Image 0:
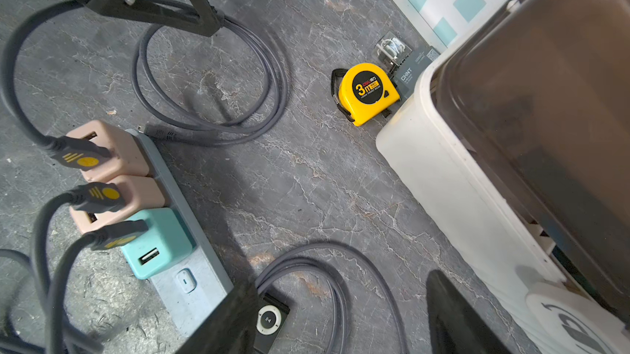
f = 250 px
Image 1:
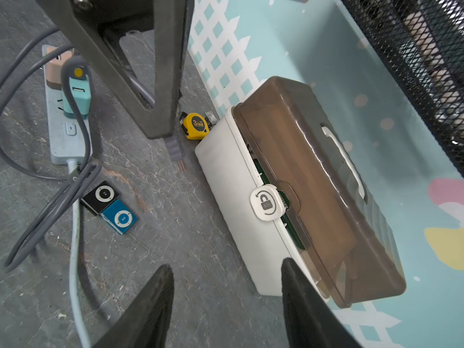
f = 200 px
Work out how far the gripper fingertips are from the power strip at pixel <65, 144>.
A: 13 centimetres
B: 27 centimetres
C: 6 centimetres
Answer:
B: 27 centimetres
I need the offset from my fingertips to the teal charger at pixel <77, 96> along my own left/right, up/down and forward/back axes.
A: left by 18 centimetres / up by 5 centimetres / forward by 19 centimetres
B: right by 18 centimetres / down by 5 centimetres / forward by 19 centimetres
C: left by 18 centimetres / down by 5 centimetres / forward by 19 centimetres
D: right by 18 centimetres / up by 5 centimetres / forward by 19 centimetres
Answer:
A: left by 18 centimetres / up by 5 centimetres / forward by 19 centimetres
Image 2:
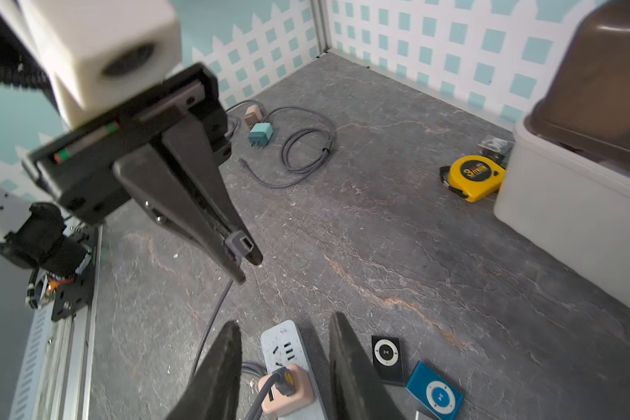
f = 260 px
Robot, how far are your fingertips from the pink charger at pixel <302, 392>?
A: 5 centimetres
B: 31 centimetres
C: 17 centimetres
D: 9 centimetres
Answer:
C: 17 centimetres
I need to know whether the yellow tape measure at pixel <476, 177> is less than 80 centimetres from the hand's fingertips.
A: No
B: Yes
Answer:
B: Yes
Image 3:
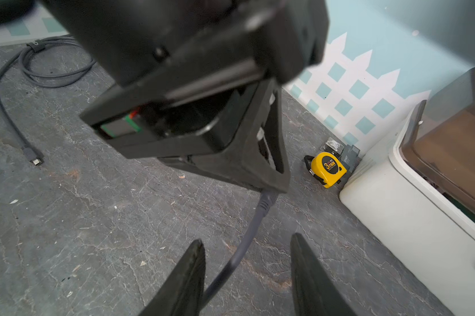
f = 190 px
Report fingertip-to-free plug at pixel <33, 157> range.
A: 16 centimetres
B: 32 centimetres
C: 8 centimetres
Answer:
B: 32 centimetres
